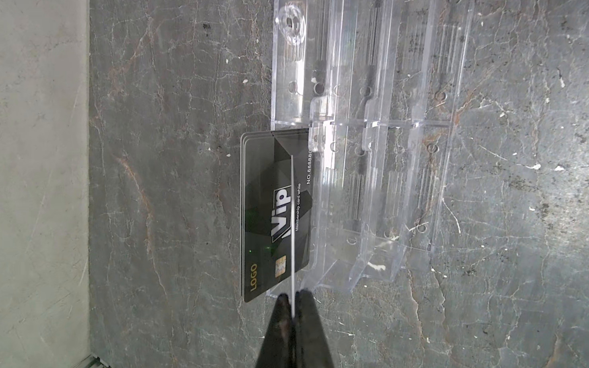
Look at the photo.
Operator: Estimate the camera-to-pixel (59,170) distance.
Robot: approximately 36 cm
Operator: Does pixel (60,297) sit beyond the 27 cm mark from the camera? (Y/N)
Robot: Y
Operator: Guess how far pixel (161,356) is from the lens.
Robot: approximately 40 cm
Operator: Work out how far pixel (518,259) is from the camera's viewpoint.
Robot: approximately 20 cm
